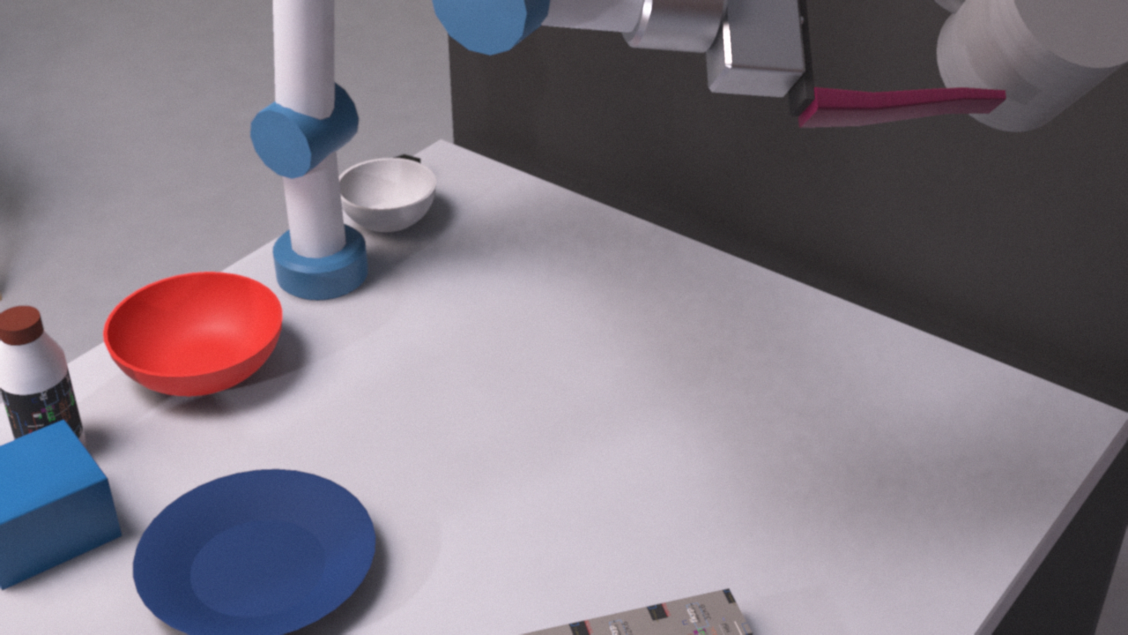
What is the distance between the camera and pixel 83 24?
3541 mm

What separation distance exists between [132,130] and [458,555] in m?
2.324

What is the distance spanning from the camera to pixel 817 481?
3.583ft

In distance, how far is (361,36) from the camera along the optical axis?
11.436 feet

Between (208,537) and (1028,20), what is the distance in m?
0.629

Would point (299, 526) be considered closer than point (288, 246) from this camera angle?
Yes

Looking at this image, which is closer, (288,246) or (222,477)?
(222,477)

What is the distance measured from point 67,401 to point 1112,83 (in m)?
0.780

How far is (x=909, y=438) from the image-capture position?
113.0cm

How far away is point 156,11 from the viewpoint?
3.595m

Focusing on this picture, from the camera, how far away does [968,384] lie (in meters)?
1.182

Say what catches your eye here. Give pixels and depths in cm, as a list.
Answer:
- plate (254, 554): 102.9 cm

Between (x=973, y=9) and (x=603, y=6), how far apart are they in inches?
9.11

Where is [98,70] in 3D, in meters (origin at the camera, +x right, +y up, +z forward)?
(-1.036, 0.550, 3.353)

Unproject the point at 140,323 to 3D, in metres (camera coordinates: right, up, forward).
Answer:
(-0.340, -0.005, 1.209)

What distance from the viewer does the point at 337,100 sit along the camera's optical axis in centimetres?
120.8

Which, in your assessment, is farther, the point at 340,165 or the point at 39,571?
the point at 340,165

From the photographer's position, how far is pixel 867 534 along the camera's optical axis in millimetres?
1049
